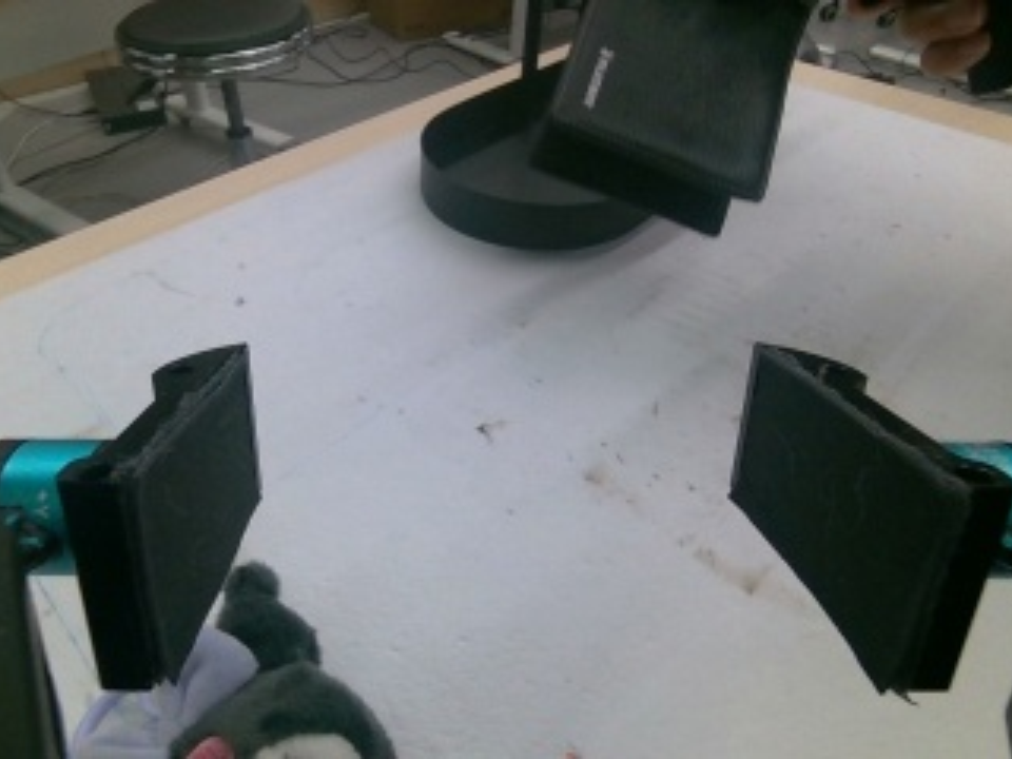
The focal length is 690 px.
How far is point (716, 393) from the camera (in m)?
0.314
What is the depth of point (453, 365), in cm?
32.8
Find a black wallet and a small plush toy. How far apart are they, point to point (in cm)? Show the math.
Black wallet: pixel (662, 124), depth ≈ 25.4 cm
Small plush toy: pixel (295, 716), depth ≈ 15.7 cm
Gap across the image ≈ 20.9 cm
Depth gap = 25.4 - 15.7 = 9.7 cm
Straight-line distance = √(gap across the image² + depth gap²) = √(20.9² + 9.7²) = 23.0 cm
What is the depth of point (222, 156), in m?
1.799
